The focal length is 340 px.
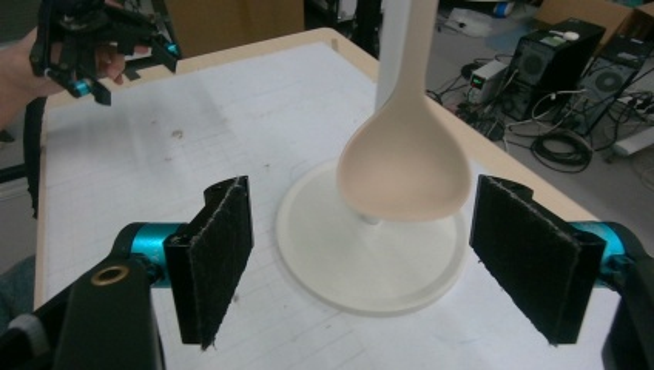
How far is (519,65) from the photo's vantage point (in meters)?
1.504

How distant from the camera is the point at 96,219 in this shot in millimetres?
383

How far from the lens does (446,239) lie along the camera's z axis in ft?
1.131

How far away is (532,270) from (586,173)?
167.4 cm

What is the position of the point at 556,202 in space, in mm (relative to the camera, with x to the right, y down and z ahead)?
(276, 22, 401)

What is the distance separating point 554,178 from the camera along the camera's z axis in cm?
137.4

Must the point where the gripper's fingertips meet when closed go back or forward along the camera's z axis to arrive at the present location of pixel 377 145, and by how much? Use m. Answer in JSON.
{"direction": "forward", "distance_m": 0.128}

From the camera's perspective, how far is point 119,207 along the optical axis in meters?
0.396

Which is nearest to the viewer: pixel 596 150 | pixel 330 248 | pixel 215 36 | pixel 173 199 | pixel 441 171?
pixel 441 171

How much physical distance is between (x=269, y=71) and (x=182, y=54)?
5.008 ft

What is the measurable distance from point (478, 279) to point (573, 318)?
0.925 feet

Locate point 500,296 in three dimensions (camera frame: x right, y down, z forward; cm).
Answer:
(16.4, 10.6, 31.4)

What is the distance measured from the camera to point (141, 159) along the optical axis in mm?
455

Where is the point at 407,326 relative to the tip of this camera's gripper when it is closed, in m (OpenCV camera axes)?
(0.063, 0.119, 0.184)

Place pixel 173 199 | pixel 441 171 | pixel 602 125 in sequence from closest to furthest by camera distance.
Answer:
pixel 441 171
pixel 173 199
pixel 602 125

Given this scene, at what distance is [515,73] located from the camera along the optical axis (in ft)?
5.030

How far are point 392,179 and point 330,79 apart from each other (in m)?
0.397

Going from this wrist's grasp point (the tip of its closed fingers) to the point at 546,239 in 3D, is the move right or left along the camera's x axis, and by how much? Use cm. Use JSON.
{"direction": "right", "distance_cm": 4.0}

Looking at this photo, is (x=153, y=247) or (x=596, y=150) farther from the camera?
(x=596, y=150)

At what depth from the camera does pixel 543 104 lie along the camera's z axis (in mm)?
1514

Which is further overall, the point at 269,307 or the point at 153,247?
the point at 269,307

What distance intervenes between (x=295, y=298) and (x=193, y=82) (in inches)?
17.84

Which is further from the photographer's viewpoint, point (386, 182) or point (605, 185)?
point (605, 185)

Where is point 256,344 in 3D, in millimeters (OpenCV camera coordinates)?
(-60, 138, 288)

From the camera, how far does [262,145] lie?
474 mm

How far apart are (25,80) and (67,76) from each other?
0.301 feet

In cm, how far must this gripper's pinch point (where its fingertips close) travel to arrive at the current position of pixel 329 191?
28.2
